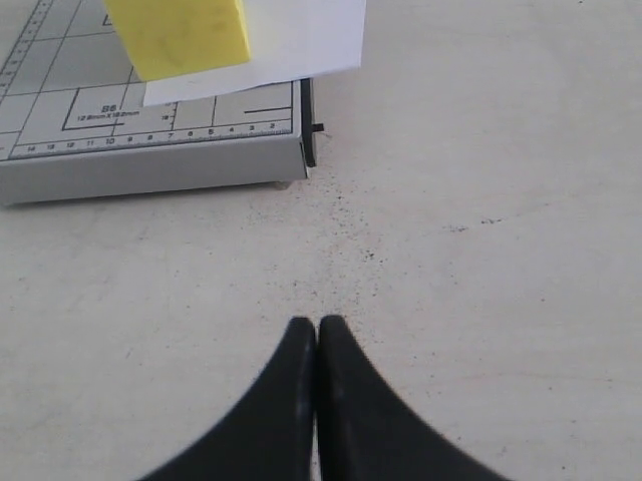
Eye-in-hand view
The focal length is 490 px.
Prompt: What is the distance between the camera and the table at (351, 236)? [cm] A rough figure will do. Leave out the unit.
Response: 24

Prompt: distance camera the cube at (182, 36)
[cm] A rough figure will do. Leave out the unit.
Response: 25

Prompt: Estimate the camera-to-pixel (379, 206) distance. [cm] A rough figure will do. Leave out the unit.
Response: 25

